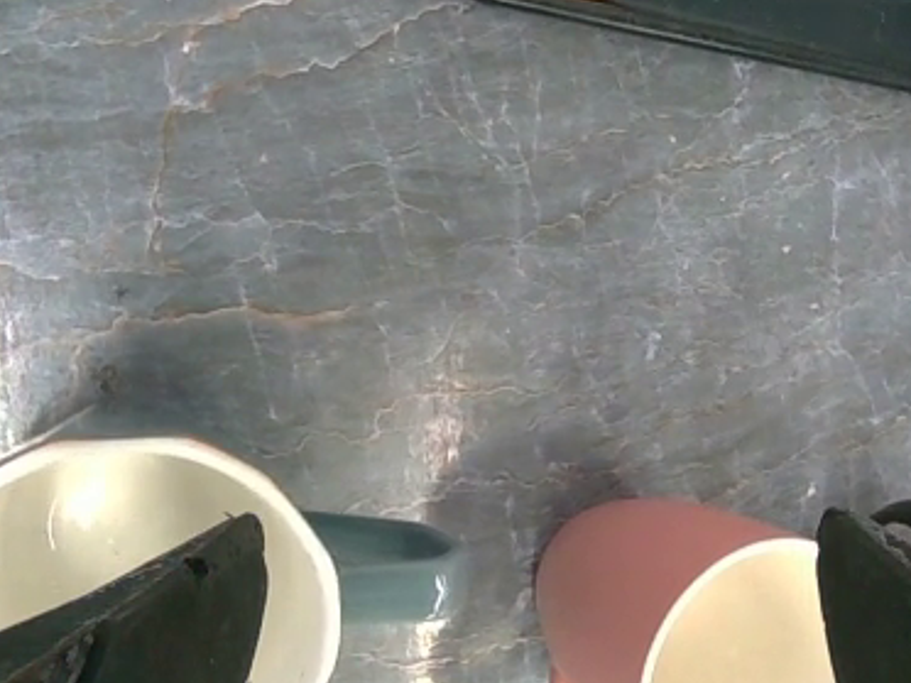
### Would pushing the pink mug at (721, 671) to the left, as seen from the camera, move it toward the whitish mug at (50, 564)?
yes

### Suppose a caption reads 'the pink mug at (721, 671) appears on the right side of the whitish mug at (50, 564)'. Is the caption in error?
no

